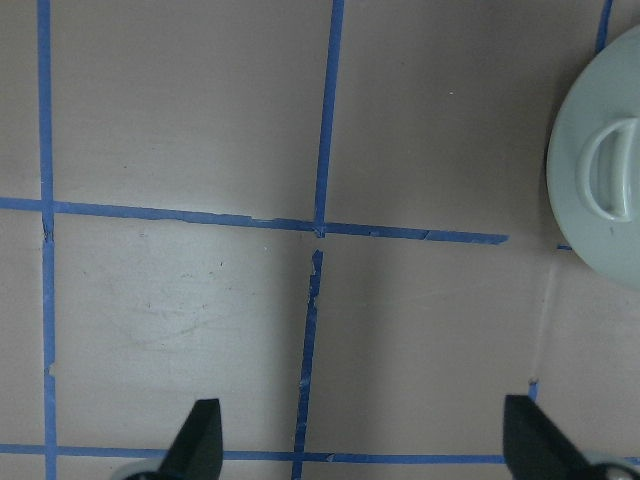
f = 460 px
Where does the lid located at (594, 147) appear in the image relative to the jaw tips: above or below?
above
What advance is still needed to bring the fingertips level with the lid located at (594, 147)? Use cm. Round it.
about 17 cm
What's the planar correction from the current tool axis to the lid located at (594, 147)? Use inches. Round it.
right: 7 in, up: 4 in
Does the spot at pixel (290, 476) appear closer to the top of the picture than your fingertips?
no
